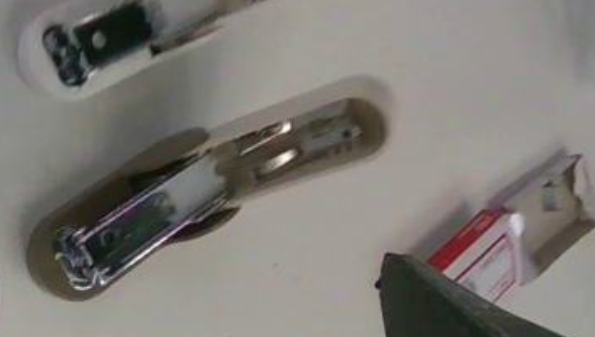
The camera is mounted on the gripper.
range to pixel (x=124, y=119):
0.223 m.
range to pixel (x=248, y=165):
0.218 m.
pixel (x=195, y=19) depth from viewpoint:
0.221 m.
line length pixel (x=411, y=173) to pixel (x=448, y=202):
0.028 m.
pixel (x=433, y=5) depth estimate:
0.334 m.
